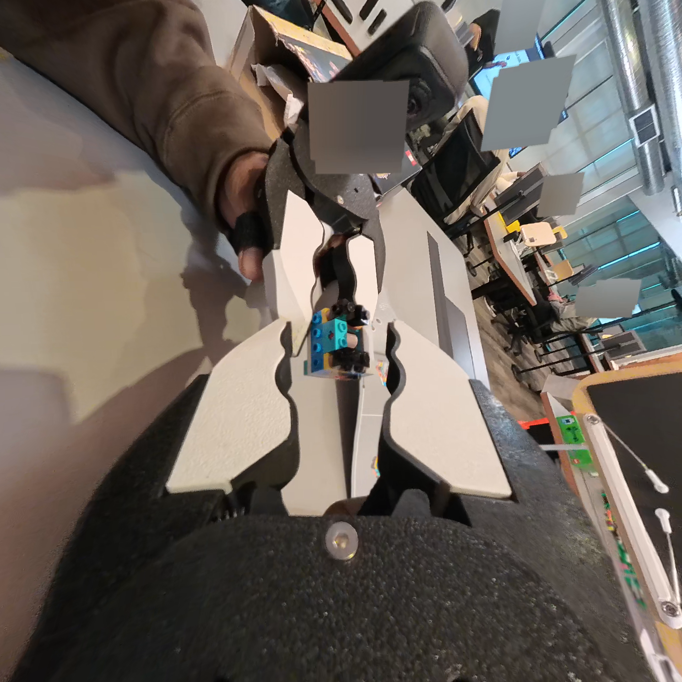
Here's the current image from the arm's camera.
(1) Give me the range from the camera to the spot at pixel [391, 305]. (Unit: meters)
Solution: ~0.457m
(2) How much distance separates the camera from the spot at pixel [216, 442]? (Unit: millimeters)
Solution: ~71mm
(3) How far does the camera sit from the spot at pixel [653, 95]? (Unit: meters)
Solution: ~4.194m
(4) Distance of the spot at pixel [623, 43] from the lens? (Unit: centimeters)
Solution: ~401.1cm
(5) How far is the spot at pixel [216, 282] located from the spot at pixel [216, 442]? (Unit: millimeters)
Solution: ~217mm
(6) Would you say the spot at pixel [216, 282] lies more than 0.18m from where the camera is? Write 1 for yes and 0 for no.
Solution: 1
